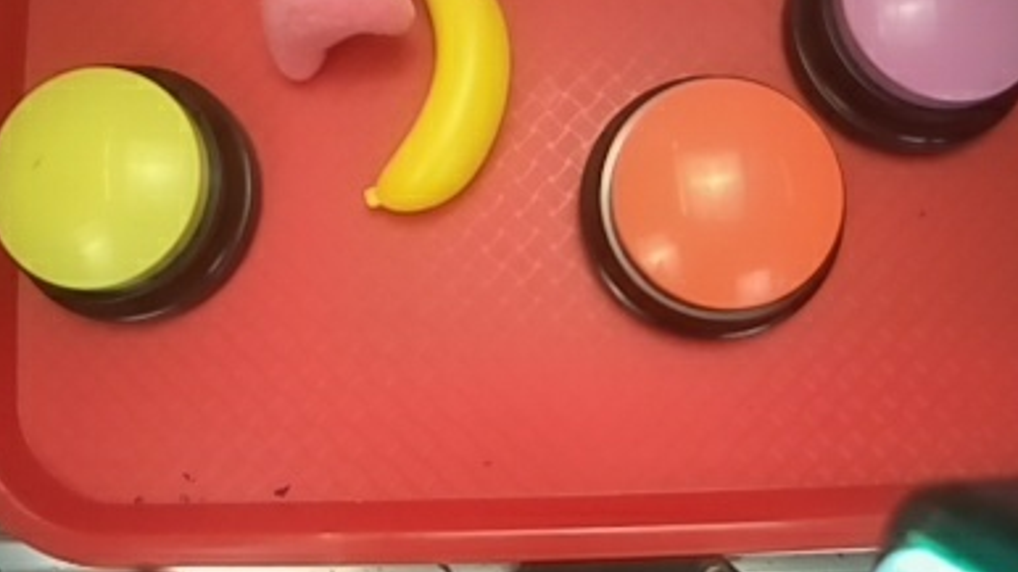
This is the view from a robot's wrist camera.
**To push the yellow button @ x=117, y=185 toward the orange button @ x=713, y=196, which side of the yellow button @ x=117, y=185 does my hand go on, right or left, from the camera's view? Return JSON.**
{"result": "left"}

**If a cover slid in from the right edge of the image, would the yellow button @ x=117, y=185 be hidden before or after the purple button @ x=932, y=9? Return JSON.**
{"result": "after"}

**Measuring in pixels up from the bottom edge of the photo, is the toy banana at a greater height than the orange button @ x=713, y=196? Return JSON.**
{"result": "yes"}

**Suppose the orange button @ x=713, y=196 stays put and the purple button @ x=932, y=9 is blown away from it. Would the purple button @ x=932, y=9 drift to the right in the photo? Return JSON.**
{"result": "yes"}

